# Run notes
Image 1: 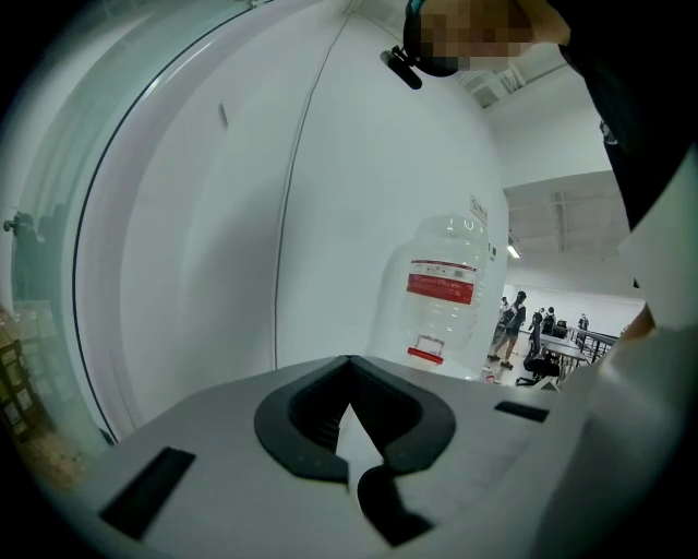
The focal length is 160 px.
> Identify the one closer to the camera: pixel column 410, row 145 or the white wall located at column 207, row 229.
white wall located at column 207, row 229
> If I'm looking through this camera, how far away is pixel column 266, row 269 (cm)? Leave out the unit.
38.5
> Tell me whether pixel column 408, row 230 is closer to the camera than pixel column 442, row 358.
no
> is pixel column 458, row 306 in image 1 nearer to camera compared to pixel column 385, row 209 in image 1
yes
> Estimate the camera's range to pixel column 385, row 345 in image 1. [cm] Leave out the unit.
56.7
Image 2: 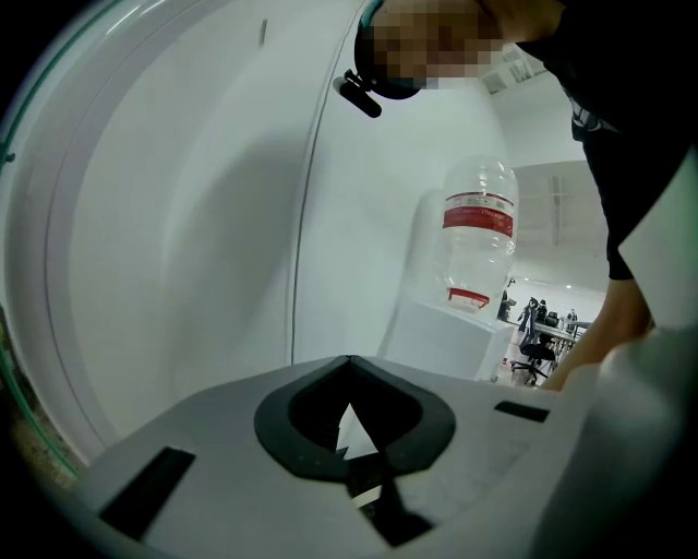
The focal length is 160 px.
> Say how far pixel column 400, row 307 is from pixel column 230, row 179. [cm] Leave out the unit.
53.1
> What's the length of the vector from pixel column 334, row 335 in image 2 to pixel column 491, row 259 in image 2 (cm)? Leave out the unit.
48.2
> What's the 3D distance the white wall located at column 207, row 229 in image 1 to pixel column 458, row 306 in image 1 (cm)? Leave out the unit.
67.3
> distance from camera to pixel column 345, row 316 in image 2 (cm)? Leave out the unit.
42.3
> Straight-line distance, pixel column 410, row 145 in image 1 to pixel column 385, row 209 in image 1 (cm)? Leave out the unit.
30.0
